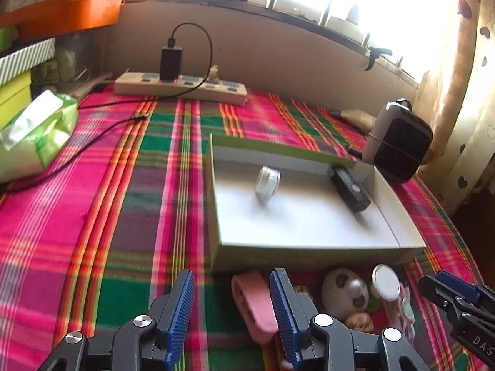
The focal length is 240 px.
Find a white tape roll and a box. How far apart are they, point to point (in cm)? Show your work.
White tape roll: pixel (268, 180), depth ~ 22.7 cm
Box: pixel (304, 228), depth ~ 22.7 cm
Offset across the image ~ 6.0 cm
Depth offset = 22.7 - 22.7 = 0.0 cm
Straight-line distance = sqrt(offset across the image**2 + depth offset**2) = sqrt(6.0**2 + 0.0**2) = 6.0 cm
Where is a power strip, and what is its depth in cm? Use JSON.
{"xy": [131, 84], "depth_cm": 36.1}
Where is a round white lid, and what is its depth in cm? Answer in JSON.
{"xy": [385, 282], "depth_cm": 16.3}
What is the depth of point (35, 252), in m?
0.144
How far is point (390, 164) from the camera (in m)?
0.336
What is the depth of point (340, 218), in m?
0.251
